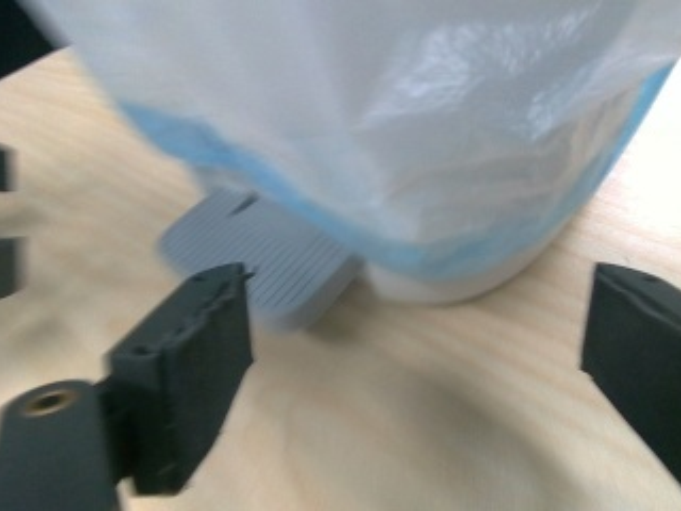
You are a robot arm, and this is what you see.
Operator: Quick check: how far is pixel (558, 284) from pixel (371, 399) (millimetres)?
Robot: 76 millimetres
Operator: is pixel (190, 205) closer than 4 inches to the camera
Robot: nope
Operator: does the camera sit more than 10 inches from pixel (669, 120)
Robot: nope
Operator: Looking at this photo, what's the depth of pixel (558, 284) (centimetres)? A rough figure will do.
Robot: 16 centimetres
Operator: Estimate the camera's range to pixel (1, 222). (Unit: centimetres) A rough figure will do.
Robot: 25 centimetres
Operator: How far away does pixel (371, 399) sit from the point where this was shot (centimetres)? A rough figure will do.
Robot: 15 centimetres
